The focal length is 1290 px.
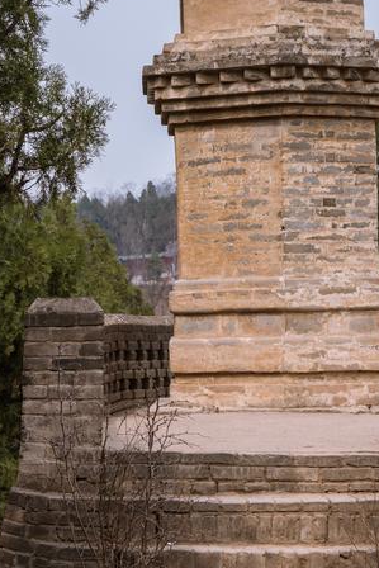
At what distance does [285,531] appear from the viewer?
7.18 metres

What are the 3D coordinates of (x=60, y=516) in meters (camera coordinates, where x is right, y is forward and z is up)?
(-0.72, 7.46, -1.30)

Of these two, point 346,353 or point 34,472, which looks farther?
point 346,353

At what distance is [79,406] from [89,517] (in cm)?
70

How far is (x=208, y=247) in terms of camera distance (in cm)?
1159

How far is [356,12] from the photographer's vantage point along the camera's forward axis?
11.7 metres

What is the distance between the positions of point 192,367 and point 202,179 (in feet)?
5.51

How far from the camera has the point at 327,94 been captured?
1143 centimetres

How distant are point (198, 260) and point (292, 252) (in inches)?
33.9

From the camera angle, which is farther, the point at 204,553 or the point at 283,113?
the point at 283,113

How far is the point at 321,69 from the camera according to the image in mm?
11282

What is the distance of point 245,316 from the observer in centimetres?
1141

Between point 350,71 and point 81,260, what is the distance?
602cm

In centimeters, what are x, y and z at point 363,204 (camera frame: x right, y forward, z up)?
(157, 1157, 71)

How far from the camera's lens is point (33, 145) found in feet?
35.8

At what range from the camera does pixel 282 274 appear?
11.4 m

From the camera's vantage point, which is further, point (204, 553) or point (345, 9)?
point (345, 9)

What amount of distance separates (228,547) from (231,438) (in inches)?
58.6

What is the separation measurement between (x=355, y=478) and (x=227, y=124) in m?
4.91

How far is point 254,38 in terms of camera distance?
1133cm

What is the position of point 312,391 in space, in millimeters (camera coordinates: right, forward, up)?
(1072, 11328, -930)
